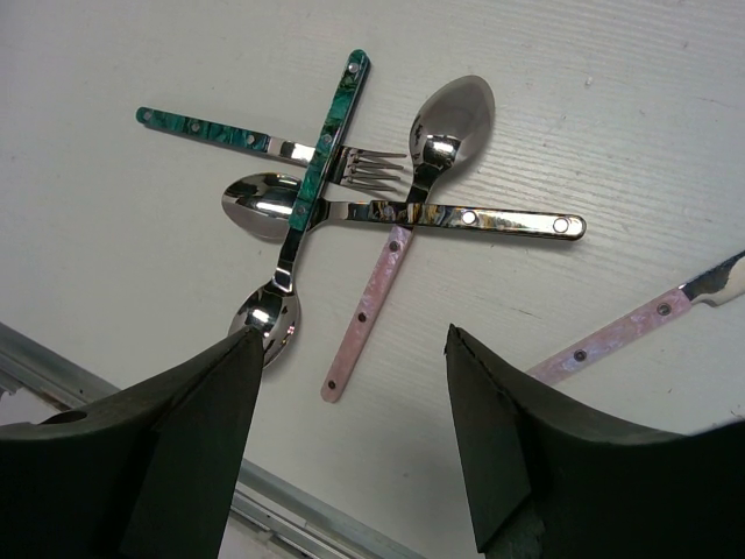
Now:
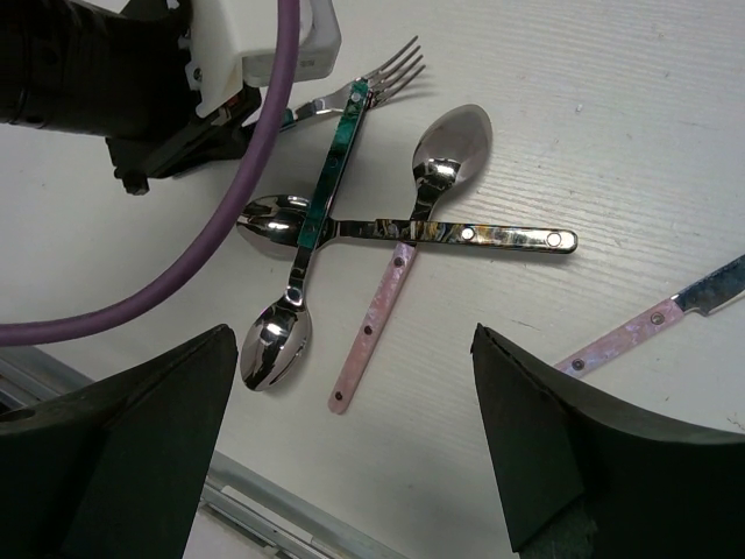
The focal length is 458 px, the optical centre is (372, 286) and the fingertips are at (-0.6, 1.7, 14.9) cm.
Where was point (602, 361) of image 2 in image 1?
[605, 352]
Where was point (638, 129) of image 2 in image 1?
[651, 106]
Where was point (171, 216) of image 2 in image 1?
[152, 192]
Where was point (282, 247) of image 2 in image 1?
[271, 229]
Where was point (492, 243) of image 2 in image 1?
[495, 228]
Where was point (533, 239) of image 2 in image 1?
[538, 224]
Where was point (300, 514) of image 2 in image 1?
[293, 499]
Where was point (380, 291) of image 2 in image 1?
[374, 277]
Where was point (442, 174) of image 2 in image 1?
[441, 152]
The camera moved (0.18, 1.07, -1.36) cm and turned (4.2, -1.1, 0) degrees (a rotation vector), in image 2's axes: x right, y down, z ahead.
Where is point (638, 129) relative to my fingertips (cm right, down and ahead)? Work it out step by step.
In image 1: (651, 106)
Lens distortion: small
Corrected for the turn = (651, 106) rotated by (-4.2, 1.1, 0) degrees = (656, 142)
Shift in x = 656 - 638 = 18 px
Pixels from centre = 656 - 372 = 284 px
Depth = (focal length * move right - pixels from centre * move ahead) / shift = (458 * 0.18 - 284 * (-1.36)) / 18 = (82.44 - (-386.24)) / 18 = 468.68 / 18 = 26.0 cm
Right of the camera: about 15.3 cm
Down from the camera: about -9.0 cm
Offset = (right, down, depth) - fingertips = (15.3, -9.0, 26.0) - (-0.6, 1.7, 14.9) = (15.9, -10.7, 11.1) cm
If I closed now, would that point be between the fingertips? no
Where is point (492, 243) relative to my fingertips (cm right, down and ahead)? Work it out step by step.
In image 1: (495, 228)
Lens distortion: small, but the shift is too small to rely on once the turn is undone
Depth by eye: about 25.2 cm
Right of the camera = (x - centre x) * depth / focal length = (492 - 372) * 25.2 / 458 = 6.6 cm
Down from the camera = (y - centre y) * depth / focal length = (243 - 286) * 25.2 / 458 = -2.4 cm
Offset = (right, down, depth) - fingertips = (6.6, -2.4, 25.2) - (-0.6, 1.7, 14.9) = (7.2, -4.1, 10.3) cm
If I closed now, would that point be between the fingertips? no
